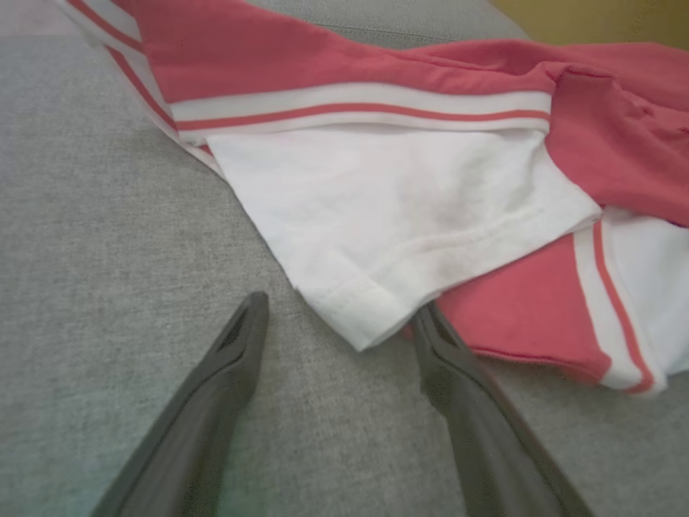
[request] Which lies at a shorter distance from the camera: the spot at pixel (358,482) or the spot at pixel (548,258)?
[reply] spot at pixel (358,482)
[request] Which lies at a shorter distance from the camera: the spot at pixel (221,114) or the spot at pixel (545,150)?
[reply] spot at pixel (221,114)
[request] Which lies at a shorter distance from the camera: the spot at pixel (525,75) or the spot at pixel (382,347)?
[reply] spot at pixel (382,347)
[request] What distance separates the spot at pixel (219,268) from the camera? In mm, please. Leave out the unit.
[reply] 107
